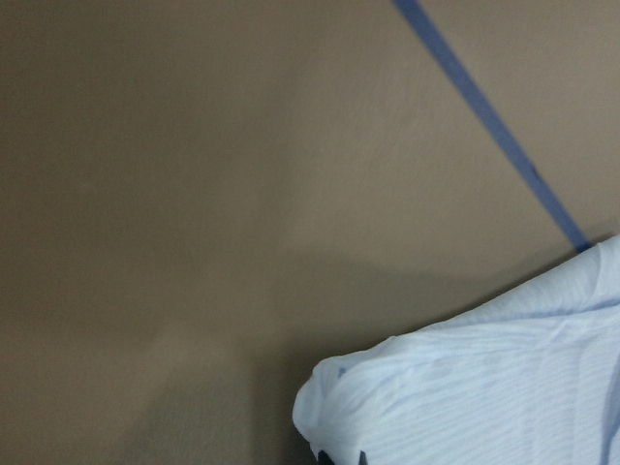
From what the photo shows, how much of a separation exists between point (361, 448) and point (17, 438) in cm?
12.6

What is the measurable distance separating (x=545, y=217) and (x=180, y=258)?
0.191 meters

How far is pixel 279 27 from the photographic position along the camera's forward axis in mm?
165

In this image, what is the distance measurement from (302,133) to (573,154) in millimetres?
162

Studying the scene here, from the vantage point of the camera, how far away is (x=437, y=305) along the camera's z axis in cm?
21.6

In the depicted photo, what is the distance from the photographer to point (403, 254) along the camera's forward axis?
0.670ft

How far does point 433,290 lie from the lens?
0.214 meters

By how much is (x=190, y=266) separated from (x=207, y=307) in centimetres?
1.7

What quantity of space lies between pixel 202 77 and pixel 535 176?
0.174 metres

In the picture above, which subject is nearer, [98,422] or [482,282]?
[98,422]

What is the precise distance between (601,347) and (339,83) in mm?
227

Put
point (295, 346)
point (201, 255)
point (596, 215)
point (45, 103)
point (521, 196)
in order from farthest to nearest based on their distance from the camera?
point (596, 215) > point (521, 196) > point (295, 346) > point (201, 255) > point (45, 103)

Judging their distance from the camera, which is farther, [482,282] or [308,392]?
[482,282]

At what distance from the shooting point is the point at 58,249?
0.474 ft

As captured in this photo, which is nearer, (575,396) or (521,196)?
(521,196)

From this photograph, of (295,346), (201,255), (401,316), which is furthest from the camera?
(401,316)

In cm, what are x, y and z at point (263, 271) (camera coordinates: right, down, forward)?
(-1.8, 1.4, 17.5)

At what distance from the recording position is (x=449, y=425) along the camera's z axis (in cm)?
21.7

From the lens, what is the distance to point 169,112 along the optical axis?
0.503ft

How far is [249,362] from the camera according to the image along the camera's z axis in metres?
0.177

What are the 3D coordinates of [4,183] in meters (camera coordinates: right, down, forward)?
(-0.093, -0.016, 0.137)

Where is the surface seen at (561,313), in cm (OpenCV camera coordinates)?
(14.0, 4.4, 25.1)

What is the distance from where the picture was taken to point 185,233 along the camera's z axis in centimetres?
16.1
